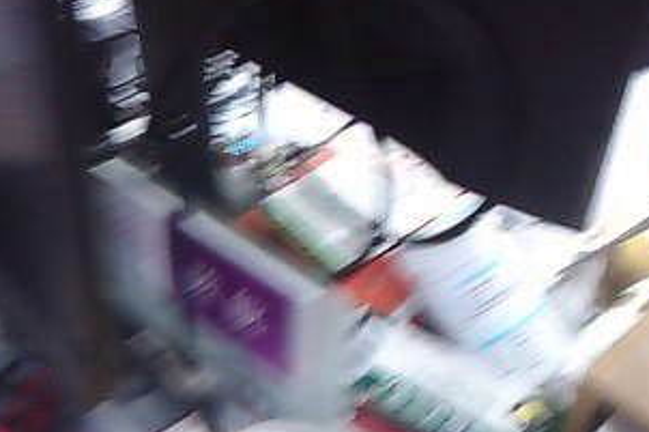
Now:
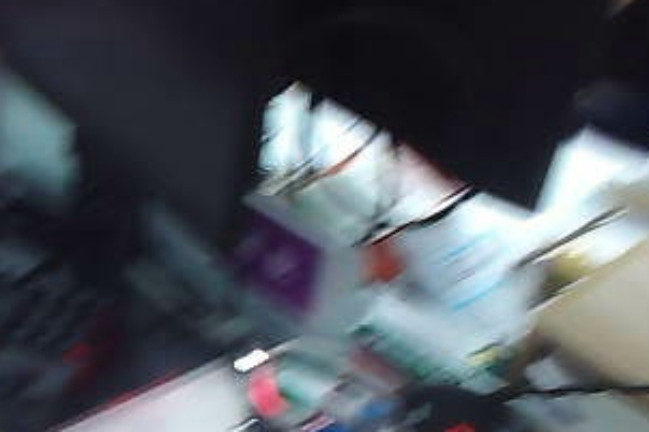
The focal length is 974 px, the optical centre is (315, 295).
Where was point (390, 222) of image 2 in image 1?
[387, 234]
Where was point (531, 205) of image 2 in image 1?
[578, 224]
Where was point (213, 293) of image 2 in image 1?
[173, 337]
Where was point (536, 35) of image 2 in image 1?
out of view
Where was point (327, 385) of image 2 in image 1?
out of view
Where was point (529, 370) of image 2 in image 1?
out of view
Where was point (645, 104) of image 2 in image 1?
out of view
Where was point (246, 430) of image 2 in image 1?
out of view
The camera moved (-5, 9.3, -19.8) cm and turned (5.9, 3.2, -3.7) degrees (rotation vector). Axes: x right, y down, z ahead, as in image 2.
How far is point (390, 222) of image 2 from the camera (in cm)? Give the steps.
In image 1: (387, 234)
Lens distortion: small
Without the rotation = (387, 234) rotated by (-5.9, -3.2, 3.7) degrees = (333, 337)
Disparity in y = 337 - 222 = 115 px
Pixels from centre = 337 - 295 = 42 px
Depth = (focal length * move down - pixels from centre * move ahead) / disparity = (974 * 9.3 - 42 * (-19.8)) / 115 = (9058.2 - (-831.6)) / 115 = 9889.8 / 115 = 86.0 cm
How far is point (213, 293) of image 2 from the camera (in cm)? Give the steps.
In image 1: (173, 337)
Lens distortion: small
Without the rotation = (173, 337) rotated by (-5.9, -3.2, 3.7) degrees = (110, 428)
Disparity in y = 428 - 293 = 135 px
Pixels from centre = 428 - 295 = 133 px
Depth = (focal length * move down - pixels from centre * move ahead) / disparity = (974 * 9.3 - 133 * (-19.8)) / 135 = (9058.2 - (-2633.4)) / 135 = 11691.6 / 135 = 86.6 cm
